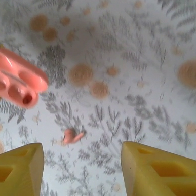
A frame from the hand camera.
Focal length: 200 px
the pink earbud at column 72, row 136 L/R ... Left.
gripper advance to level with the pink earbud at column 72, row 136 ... 17 centimeters.
